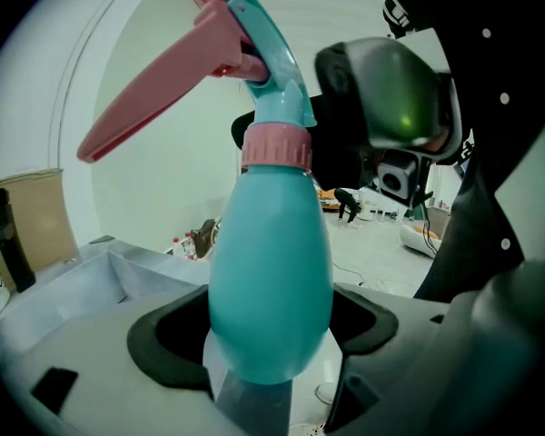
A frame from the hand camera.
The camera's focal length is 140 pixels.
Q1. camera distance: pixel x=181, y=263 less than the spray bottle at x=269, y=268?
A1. No.

